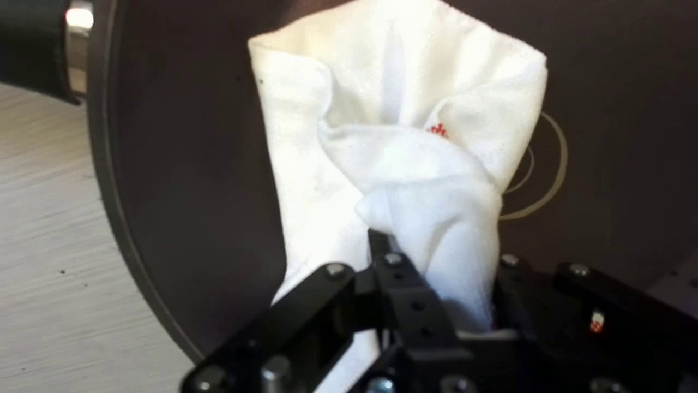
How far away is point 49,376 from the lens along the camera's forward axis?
0.290 metres

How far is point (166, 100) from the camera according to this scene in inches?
6.90

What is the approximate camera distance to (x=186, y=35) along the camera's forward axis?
0.167 meters

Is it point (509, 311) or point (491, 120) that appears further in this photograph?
point (491, 120)

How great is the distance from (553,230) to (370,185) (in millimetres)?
116

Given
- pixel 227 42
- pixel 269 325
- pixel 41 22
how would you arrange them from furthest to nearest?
pixel 227 42, pixel 41 22, pixel 269 325

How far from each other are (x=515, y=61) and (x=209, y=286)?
0.579 feet

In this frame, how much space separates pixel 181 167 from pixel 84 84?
0.054 m

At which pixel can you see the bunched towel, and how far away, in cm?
(403,158), 14.5 cm

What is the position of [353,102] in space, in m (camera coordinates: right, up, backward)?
(0.002, 0.037, -0.156)

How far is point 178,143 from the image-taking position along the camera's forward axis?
0.613ft

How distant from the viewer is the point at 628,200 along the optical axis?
0.198 metres

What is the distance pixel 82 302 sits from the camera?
0.259 metres

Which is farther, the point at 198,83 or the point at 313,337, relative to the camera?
the point at 198,83

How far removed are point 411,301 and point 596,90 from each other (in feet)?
0.468

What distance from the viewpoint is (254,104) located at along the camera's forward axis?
0.188 m

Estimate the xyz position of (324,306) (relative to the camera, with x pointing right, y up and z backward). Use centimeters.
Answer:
(-0.7, -2.9, -10.7)

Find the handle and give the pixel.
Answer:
[32, 48]

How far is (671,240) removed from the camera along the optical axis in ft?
0.672

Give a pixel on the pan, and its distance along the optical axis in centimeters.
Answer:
(202, 190), 20.1 centimeters
